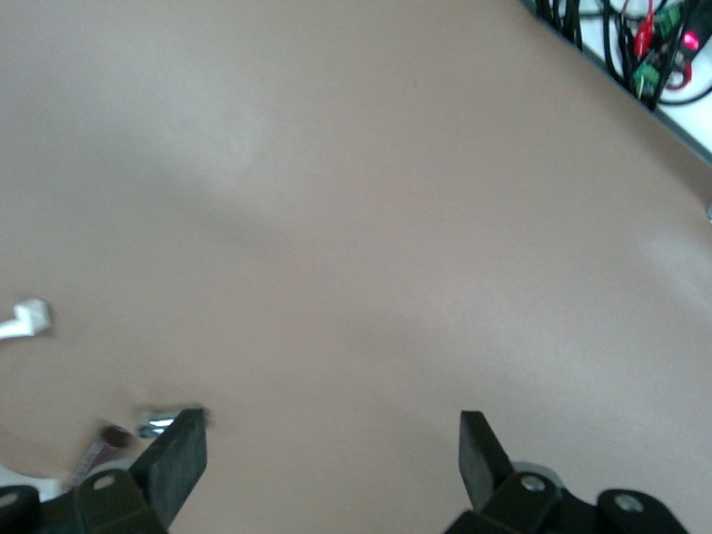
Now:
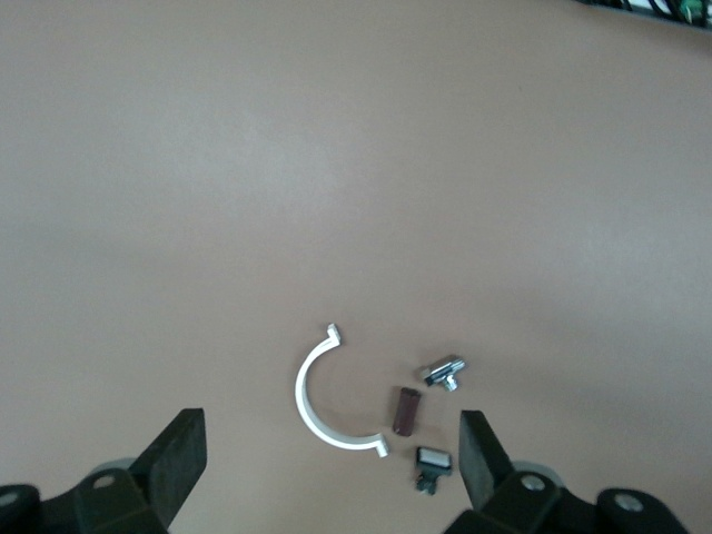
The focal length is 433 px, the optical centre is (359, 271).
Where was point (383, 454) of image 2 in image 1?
hidden
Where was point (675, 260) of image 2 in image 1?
[523, 383]
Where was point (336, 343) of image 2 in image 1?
[28, 331]
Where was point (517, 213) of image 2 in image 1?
[353, 246]
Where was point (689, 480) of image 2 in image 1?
out of view
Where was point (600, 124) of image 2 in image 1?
[497, 173]
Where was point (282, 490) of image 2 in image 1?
out of view
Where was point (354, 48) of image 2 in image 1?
out of view
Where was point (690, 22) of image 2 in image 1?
[639, 97]
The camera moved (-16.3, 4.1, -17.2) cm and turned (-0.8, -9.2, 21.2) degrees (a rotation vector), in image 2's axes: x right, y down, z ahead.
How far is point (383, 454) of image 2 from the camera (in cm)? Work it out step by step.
Match in image 1: hidden, so can't triangulate
Estimated depth ≈ 60.1 cm
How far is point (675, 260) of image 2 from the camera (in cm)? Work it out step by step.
Match in image 1: (523, 383)
Lens distortion: small
Corrected for the turn = (523, 383) rotated by (0.8, 9.2, -21.2) degrees = (638, 300)
Disparity in y = 300 − 260 = 40 px
Pixels from centre = 300 − 271 = 29 px
Depth = (focal length × move down − pixels from centre × move ahead) / disparity = (433 × 4.1 − 29 × (-17.2)) / 40 = (1775.3 − (-498.8)) / 40 = 2274.1 / 40 = 56.9 cm
